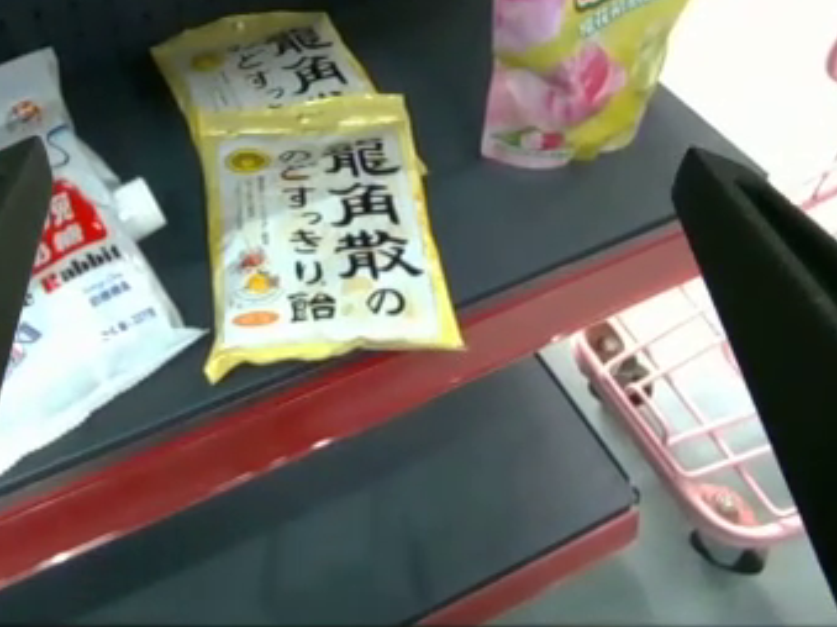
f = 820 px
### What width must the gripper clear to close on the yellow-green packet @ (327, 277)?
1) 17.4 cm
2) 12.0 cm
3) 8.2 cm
2) 12.0 cm

